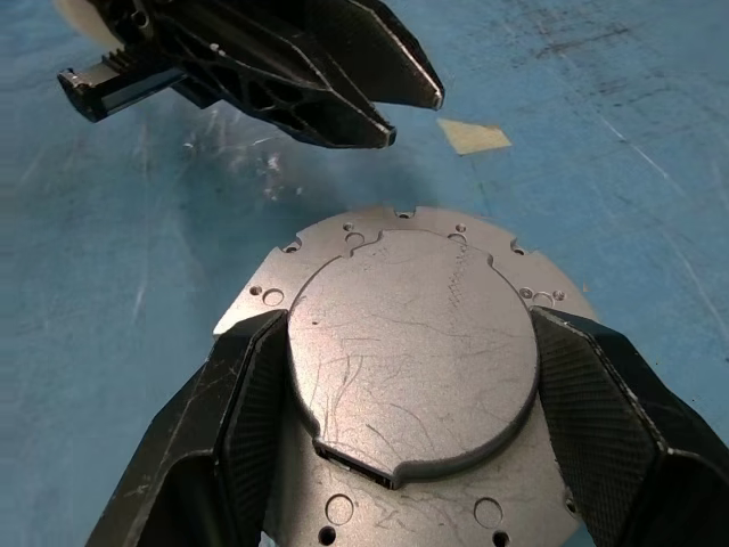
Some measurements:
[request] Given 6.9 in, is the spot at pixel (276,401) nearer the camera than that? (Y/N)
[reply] Y
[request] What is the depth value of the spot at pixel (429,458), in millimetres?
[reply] Roughly 78 mm from the viewpoint.
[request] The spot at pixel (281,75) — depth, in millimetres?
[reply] Estimated at 106 mm.
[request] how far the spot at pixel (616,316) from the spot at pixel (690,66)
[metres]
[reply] They're about 0.156 m apart.
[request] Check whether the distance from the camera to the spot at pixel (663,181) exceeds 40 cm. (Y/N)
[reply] N
